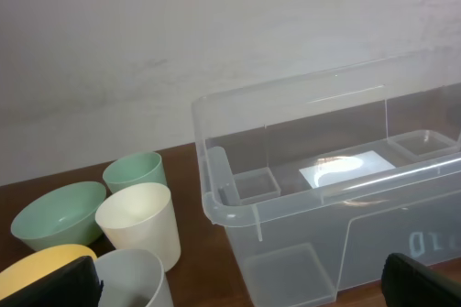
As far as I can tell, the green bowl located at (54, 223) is 43 cm from the camera.
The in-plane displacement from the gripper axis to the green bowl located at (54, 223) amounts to 28 cm to the left and 19 cm down.
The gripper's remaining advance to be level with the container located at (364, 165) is 33 cm.
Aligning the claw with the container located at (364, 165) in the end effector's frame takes 18 cm to the right and 12 cm down.
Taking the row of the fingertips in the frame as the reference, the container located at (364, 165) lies above it.
